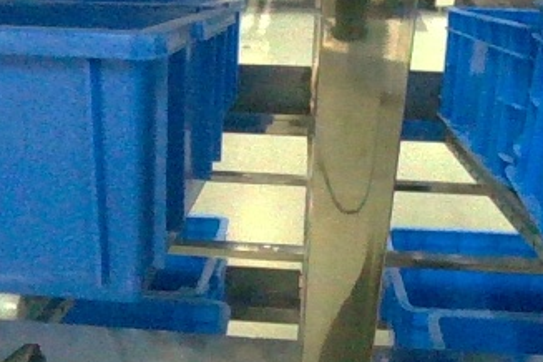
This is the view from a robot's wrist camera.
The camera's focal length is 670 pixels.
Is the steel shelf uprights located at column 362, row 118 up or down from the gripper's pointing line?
down
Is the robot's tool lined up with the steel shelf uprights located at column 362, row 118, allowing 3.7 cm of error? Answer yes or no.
no
